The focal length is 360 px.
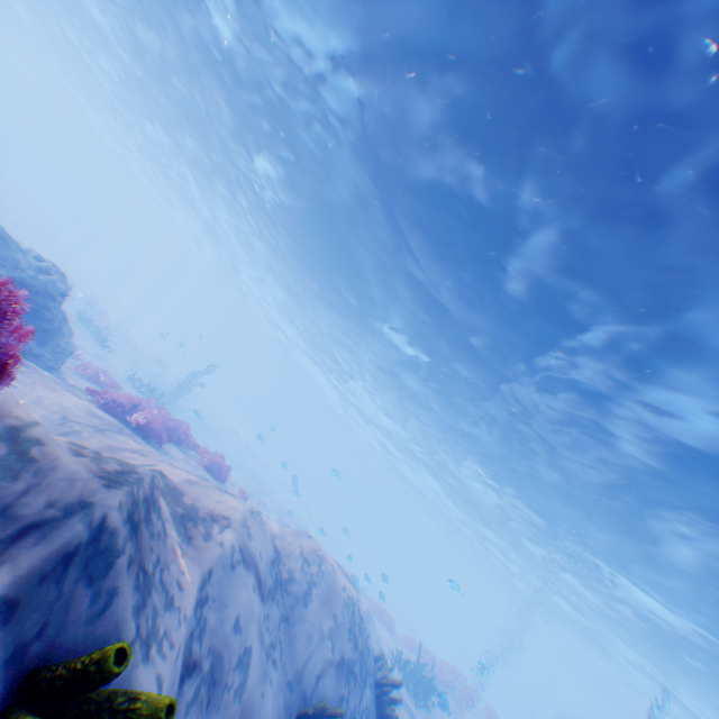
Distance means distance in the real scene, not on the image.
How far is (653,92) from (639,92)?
207mm

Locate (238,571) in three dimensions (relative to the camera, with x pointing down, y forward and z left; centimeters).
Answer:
(278, 472, 159)

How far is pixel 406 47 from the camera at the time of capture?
8.99 metres

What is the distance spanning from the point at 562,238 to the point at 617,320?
2.70 m

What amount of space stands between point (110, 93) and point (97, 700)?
4508cm

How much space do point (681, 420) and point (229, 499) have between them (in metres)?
12.1

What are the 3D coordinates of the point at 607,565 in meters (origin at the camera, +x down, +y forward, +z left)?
(11.61, 20.25, -13.95)

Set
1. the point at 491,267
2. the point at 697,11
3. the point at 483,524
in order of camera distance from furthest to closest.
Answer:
1. the point at 483,524
2. the point at 491,267
3. the point at 697,11

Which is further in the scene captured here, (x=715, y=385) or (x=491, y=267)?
(x=491, y=267)

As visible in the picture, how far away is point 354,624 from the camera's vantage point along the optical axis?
805cm

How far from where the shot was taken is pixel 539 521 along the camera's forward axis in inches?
924

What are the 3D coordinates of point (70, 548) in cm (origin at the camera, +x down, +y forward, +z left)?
(96, 183, 147)

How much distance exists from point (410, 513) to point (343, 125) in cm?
7415

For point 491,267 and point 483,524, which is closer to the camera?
point 491,267

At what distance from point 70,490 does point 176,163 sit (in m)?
37.0

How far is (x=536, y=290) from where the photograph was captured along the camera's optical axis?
1101 cm

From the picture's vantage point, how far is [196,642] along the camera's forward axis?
363 cm

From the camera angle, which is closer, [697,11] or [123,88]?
[697,11]

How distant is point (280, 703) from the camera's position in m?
5.31

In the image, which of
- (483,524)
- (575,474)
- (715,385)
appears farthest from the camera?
(483,524)

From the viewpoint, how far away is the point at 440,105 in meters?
9.32

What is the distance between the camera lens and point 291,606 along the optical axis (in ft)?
21.8

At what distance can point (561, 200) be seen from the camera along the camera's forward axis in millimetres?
8641
